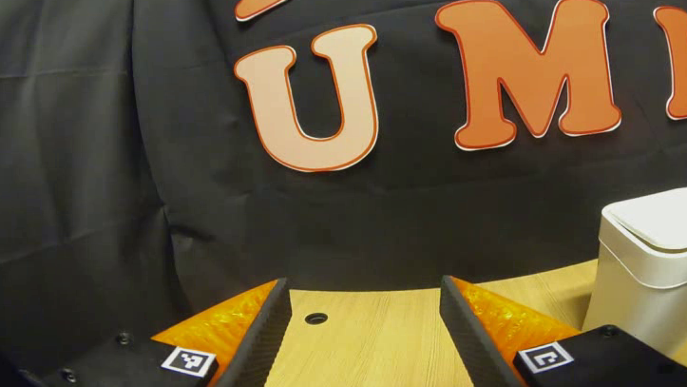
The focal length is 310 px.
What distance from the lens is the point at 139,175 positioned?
656mm

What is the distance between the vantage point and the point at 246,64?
1.790 ft

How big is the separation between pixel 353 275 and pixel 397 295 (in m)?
0.110

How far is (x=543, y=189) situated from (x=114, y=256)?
0.924 metres

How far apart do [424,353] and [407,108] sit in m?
0.475

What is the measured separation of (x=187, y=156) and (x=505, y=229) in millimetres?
703

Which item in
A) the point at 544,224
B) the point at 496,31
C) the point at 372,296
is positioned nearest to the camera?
the point at 496,31

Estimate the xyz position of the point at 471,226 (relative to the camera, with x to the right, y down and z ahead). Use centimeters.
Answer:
(24.0, 7.7, 53.7)

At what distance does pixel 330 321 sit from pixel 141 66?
83.3cm

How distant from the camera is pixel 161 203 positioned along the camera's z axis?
2.349 ft

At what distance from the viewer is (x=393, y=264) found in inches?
24.09

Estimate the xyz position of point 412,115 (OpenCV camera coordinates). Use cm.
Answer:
(11.8, -14.9, 48.9)

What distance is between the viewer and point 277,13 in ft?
1.608

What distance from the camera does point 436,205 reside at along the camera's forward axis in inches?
21.19

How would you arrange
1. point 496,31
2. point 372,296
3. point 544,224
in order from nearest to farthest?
1. point 496,31
2. point 544,224
3. point 372,296

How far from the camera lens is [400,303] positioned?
59.7cm

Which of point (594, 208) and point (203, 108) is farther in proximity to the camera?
point (203, 108)

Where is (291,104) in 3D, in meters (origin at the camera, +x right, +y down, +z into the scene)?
(-0.101, -0.189, 0.545)

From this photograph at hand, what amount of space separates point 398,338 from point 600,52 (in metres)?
0.689

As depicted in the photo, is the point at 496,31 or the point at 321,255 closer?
the point at 496,31

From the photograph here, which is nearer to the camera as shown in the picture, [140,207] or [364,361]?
[364,361]

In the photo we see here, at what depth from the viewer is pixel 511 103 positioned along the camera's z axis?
428mm

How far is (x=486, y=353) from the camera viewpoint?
0.276 ft
